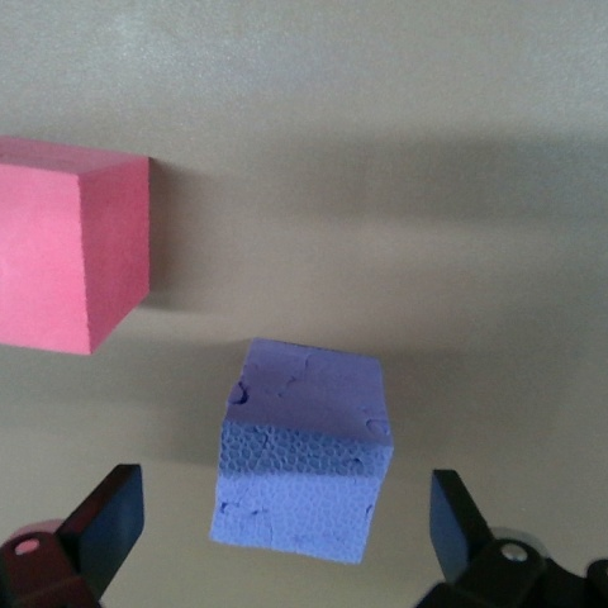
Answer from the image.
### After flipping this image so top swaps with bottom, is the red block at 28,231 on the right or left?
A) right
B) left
B

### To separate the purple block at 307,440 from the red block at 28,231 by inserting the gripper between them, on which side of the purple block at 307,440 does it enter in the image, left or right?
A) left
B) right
A

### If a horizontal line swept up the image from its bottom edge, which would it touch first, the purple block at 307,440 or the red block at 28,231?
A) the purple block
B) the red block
A

